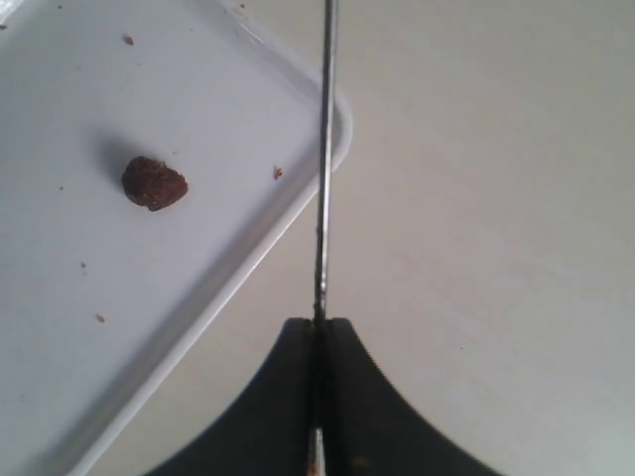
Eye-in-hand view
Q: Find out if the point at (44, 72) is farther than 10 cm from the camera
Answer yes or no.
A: yes
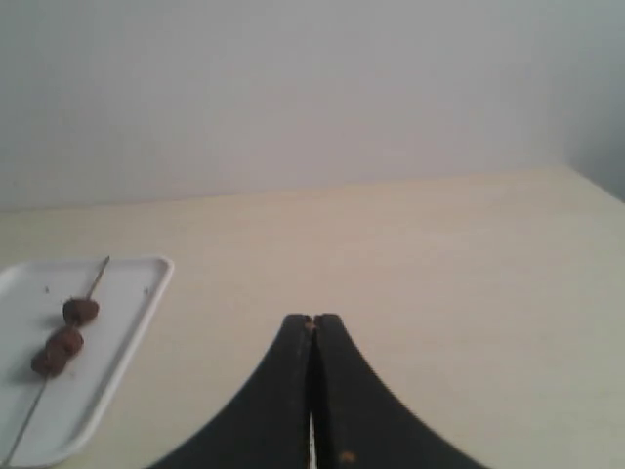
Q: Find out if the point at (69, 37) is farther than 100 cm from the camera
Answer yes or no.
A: no
